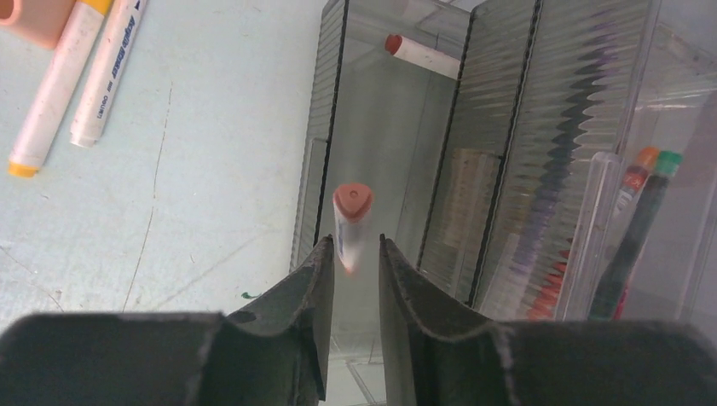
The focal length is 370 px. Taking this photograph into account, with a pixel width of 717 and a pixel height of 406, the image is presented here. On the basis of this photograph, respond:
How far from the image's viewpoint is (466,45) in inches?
7.92

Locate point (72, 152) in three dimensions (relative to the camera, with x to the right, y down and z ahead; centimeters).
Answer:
(-15.4, -2.7, 19.6)

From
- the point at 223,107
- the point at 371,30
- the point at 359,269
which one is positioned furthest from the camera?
the point at 359,269

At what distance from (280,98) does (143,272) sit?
133mm

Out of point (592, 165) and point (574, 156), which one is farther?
point (574, 156)

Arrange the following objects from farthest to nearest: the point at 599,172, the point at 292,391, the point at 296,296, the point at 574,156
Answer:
1. the point at 574,156
2. the point at 599,172
3. the point at 296,296
4. the point at 292,391

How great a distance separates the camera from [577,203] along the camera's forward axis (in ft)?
0.45

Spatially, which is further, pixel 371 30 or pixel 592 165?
pixel 371 30

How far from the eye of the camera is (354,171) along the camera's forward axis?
0.824 ft

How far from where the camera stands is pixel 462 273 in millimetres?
177

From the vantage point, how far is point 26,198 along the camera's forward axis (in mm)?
192

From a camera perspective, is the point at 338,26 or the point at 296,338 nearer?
the point at 296,338

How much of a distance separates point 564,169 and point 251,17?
18.9 cm

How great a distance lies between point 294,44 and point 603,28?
0.16 meters

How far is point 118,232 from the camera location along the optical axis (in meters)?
0.21

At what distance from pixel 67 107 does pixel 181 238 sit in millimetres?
90

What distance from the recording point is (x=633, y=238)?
17.6 centimetres

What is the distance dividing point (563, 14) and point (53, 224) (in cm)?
26.9

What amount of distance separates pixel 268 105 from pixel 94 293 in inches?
5.86

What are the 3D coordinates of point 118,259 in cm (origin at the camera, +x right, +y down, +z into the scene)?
(-13.8, 3.3, 21.1)

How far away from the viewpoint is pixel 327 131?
18.8cm

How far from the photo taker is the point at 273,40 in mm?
223

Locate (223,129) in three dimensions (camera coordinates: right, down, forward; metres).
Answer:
(-0.081, -0.044, 0.221)
